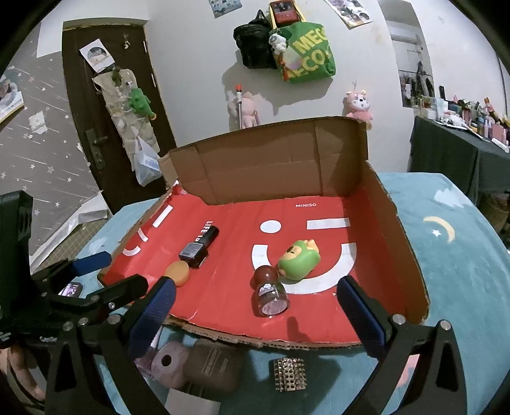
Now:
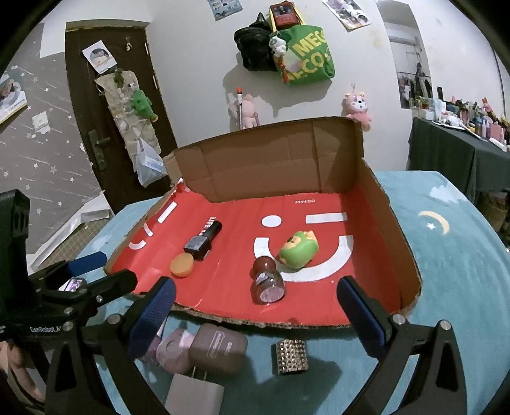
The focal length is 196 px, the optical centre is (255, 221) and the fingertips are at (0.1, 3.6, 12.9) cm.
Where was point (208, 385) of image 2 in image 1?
[204, 401]
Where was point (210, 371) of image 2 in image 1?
[206, 387]
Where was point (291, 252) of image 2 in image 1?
[291, 264]
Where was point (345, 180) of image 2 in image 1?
[348, 182]
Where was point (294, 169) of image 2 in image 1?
[294, 171]
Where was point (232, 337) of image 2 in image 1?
[228, 353]
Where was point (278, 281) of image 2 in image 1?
[280, 293]
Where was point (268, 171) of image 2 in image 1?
[267, 173]
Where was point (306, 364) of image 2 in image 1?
[305, 383]
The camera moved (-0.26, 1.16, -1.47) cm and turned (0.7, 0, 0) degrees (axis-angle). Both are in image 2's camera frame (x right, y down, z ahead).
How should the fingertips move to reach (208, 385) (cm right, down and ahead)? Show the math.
In image 1: (204, 401)
Lens distortion: too large to triangulate
Estimated depth ≈ 11.5 cm
Right of the camera ≈ -3.8 cm
Down from the camera ≈ 13.3 cm
From the fingertips = (right, down, depth) - fingertips = (-3.8, 13.3, 11.5) - (0.1, 3.6, 12.9) = (-3.9, 9.7, -1.4) cm
Between the fingers? no
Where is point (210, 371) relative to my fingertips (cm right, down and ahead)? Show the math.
In image 1: (206, 387)
Lens distortion: too large to triangulate
Estimated depth ≈ 12.8 cm
Right of the camera ≈ -3.8 cm
Down from the camera ≈ 12.7 cm
From the fingertips = (right, down, depth) - fingertips = (-3.8, 12.7, 12.8) - (0.1, 3.6, 12.9) = (-3.9, 9.1, -0.1) cm
Between the fingers? no
